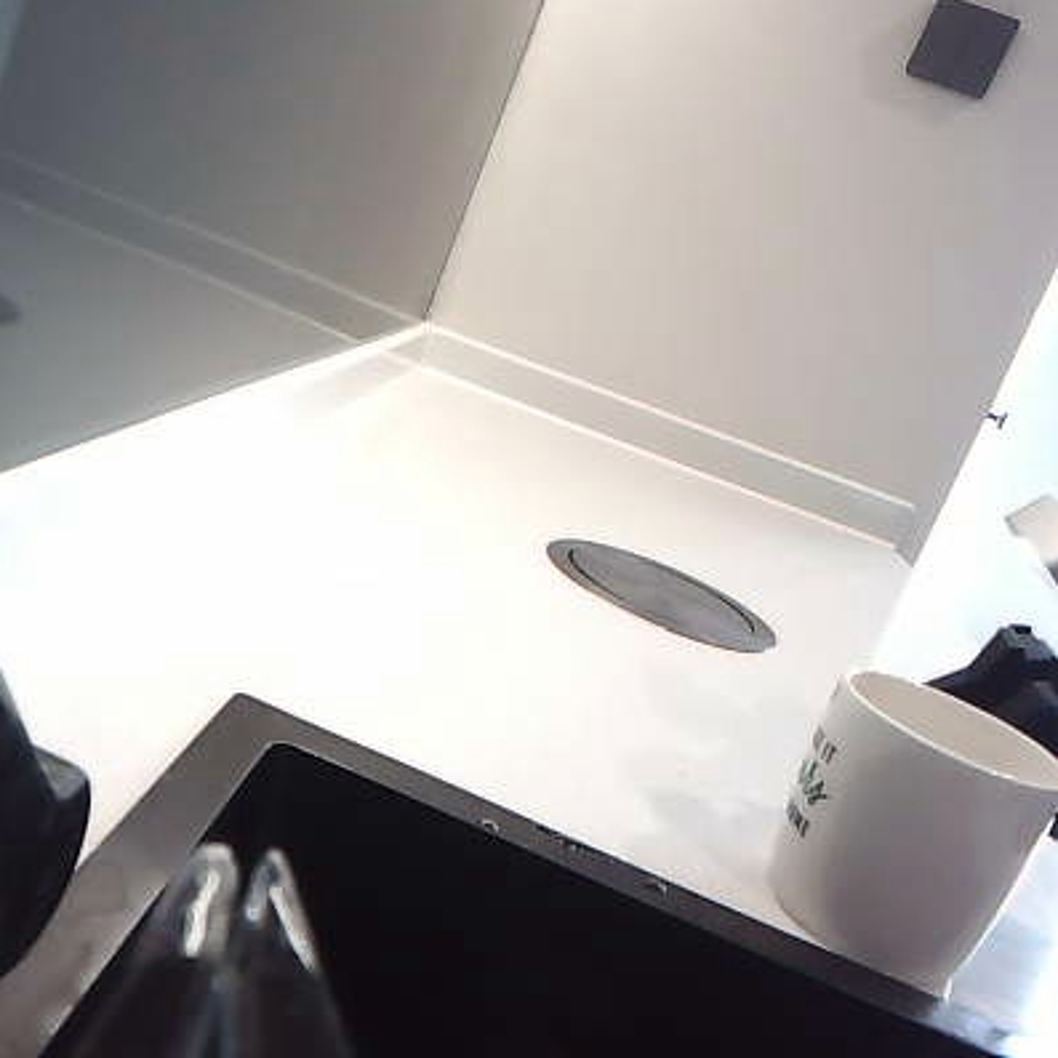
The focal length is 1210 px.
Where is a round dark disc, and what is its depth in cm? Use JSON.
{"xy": [656, 592], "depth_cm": 88.6}
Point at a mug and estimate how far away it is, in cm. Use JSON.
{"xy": [910, 827], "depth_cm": 45.0}
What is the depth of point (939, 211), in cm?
133.5
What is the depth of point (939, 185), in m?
1.331
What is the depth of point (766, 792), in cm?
60.5
